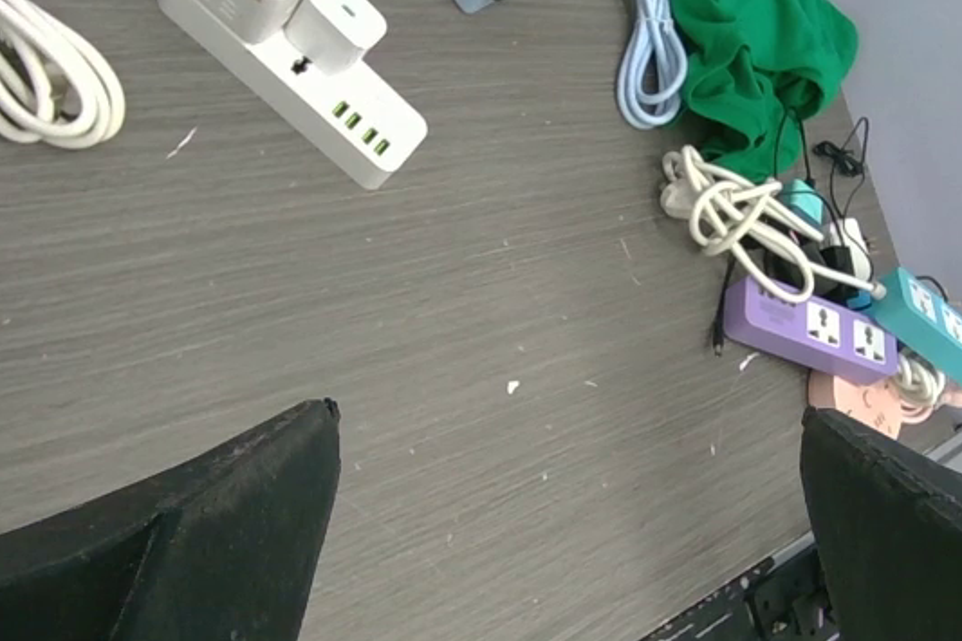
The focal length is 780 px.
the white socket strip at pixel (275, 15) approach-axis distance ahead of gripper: 30.2 centimeters
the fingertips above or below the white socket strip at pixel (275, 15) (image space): below
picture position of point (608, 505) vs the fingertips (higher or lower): lower
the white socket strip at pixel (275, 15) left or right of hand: left
